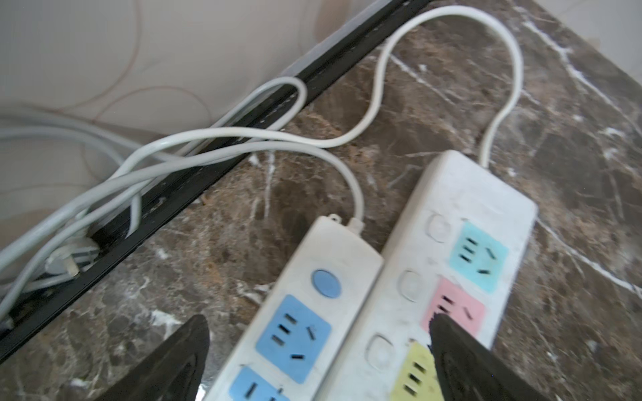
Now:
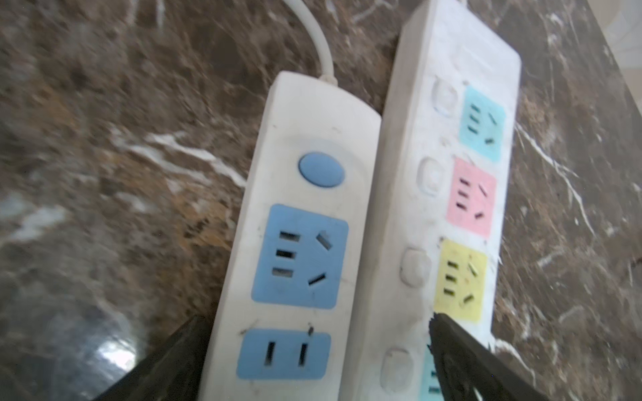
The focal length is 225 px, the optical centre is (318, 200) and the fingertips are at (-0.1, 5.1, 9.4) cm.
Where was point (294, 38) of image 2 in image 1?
[344, 208]
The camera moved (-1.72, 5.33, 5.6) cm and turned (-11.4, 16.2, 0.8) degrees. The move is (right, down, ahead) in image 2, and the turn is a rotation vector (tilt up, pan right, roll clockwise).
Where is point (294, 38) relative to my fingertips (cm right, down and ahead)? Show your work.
Same point in image 1: (344, 208)
Lens distortion: small, but non-square pixels can throw off triangulation
Depth ≈ 12.4 cm
Right of the camera ≈ -1.3 cm
Down from the camera ≈ -8.4 cm
Offset = (right, down, depth) − fingertips = (-1.3, -8.4, 12.4) − (-0.1, 5.1, 9.4) = (-1.2, -13.5, 3.0) cm
Would the fingertips close on that exact spot? no
